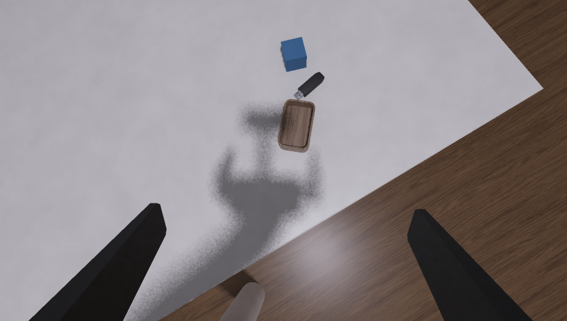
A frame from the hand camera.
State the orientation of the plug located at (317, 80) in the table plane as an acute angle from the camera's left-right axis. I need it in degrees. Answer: Around 41°
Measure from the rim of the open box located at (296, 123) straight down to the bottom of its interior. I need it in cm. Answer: Around 1.8 centimetres
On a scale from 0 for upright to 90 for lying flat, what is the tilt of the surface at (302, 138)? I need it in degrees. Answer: Around 90°
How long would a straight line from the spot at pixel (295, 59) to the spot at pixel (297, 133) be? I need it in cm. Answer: Around 10.8 centimetres
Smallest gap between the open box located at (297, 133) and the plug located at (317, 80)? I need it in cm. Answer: Around 0.7 centimetres
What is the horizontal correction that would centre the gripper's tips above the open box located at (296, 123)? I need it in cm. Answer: Around 12.2 centimetres
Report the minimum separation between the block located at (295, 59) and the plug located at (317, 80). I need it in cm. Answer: Around 2.0 centimetres
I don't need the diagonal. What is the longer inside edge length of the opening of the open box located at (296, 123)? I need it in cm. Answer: Around 6.7 centimetres
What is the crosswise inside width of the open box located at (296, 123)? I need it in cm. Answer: Around 4.0 centimetres
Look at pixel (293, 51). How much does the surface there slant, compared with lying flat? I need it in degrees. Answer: Around 0°
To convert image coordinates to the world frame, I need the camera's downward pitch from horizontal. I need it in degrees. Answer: Around 79°
